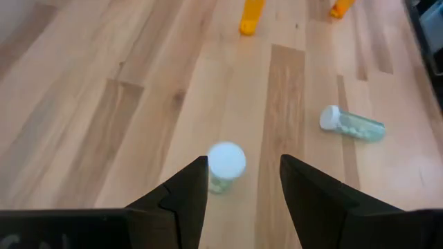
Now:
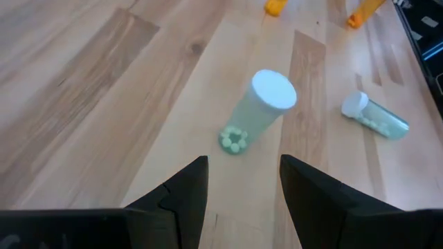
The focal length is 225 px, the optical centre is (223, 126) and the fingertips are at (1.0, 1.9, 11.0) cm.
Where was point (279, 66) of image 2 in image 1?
[255, 92]
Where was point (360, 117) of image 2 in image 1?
[338, 126]
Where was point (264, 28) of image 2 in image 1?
[239, 53]
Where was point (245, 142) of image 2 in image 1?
[225, 182]
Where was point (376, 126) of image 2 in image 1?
[355, 133]
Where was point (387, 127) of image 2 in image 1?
[366, 131]
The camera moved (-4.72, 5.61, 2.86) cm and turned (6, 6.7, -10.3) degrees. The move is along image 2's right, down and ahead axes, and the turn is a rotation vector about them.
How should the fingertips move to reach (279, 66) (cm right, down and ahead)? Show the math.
Same point in image 1: (255, 92)
Lens distortion: small
Without the rotation = (255, 92) rotated by (-6, -6.7, 10.3) degrees = (232, 120)
Disparity in y = 120 - 66 = 54 px
Pixels from centre = 120 - 126 = -6 px
Depth = (focal length * move down - pixels from centre * move ahead) / disparity = (225 * 5.61 - (-6) * 2.86) / 54 = (1262.25 - (-17.16)) / 54 = 1279.41 / 54 = 23.7 cm
Right of the camera = (x - centre x) * depth / focal length = (279 - 223) * 23.7 / 225 = 5.9 cm
Down from the camera = (y - centre y) * depth / focal length = (66 - 126) * 23.7 / 225 = -6.3 cm
From the fingertips = (right, down, depth) - fingertips = (5.9, -6.3, 23.7) - (1.0, 1.9, 11.0) = (4.9, -8.2, 12.7) cm
Between the fingers? no
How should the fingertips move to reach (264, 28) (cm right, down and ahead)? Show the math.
Same point in image 1: (239, 53)
Lens distortion: small
Without the rotation = (239, 53) rotated by (-6, -6.7, 10.3) degrees = (223, 80)
Disparity in y = 80 - 28 = 52 px
Pixels from centre = 80 - 126 = -46 px
Depth = (focal length * move down - pixels from centre * move ahead) / disparity = (225 * 5.61 - (-46) * 2.86) / 52 = (1262.25 - (-131.56)) / 52 = 1393.81 / 52 = 26.8 cm
Right of the camera: about 4.9 cm
Down from the camera: about -11.8 cm
From the fingertips = (right, down, depth) - fingertips = (4.9, -11.8, 26.8) - (1.0, 1.9, 11.0) = (3.9, -13.7, 15.8) cm
Between the fingers? no
